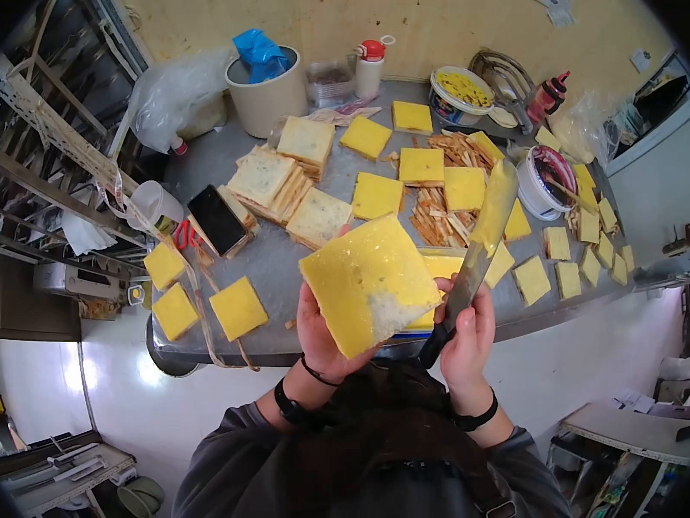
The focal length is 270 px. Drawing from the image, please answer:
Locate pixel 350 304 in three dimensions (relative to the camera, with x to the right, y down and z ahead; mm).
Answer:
(5, 42, 247)

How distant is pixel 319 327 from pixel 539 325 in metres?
0.628

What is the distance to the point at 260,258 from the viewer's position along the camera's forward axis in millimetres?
586

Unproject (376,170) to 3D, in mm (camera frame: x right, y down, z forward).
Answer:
(80, -221, 635)

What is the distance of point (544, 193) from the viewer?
1.785 ft

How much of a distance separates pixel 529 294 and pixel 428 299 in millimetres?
526

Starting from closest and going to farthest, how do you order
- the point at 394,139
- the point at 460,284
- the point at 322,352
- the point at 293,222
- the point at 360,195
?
the point at 460,284
the point at 322,352
the point at 293,222
the point at 360,195
the point at 394,139

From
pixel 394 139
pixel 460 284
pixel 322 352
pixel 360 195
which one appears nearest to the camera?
pixel 460 284

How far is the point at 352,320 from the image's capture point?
24.3 centimetres

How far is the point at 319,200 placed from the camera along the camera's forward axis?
543 mm

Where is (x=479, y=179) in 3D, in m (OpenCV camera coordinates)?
(0.328, -0.196, 0.567)

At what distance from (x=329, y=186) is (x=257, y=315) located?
34.4 cm

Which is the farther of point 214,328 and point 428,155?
point 428,155

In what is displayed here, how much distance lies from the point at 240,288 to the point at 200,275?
132mm

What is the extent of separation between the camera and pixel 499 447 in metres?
0.256

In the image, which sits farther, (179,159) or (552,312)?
(179,159)

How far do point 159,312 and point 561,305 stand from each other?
42.88 inches

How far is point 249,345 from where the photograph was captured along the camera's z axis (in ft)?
1.759

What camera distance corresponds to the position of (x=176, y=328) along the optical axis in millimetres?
522

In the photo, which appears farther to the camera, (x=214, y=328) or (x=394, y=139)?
(x=394, y=139)

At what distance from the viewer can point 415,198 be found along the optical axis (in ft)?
2.059

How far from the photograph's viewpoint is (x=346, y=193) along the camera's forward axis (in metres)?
0.617

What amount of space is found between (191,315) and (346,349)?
466 mm
